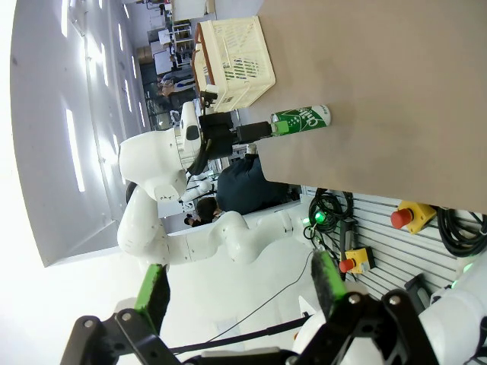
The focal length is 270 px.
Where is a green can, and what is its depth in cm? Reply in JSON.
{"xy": [308, 118], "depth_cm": 57.4}
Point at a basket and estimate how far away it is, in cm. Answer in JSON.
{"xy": [230, 55], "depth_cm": 77.8}
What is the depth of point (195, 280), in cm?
182.1
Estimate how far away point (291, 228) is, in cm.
103.8
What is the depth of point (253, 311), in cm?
191.3
